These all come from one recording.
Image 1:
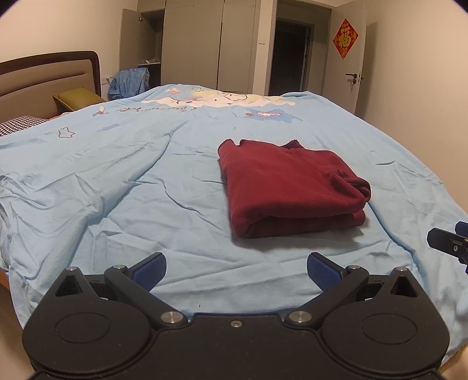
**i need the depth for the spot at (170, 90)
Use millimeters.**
1463

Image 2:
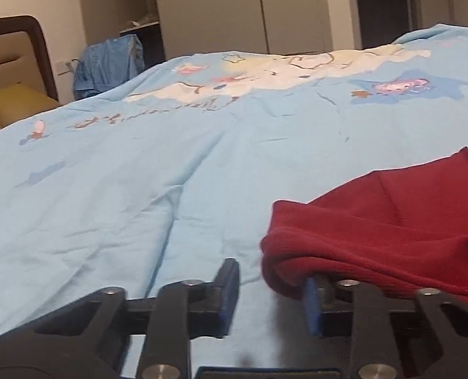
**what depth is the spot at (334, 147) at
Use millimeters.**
417

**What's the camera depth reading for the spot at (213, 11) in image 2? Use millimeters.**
2566

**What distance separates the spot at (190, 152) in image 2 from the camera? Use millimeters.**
465

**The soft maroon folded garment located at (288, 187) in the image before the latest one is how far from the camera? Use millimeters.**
279

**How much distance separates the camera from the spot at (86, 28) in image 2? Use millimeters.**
2483

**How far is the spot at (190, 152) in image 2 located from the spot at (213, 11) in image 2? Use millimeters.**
2476

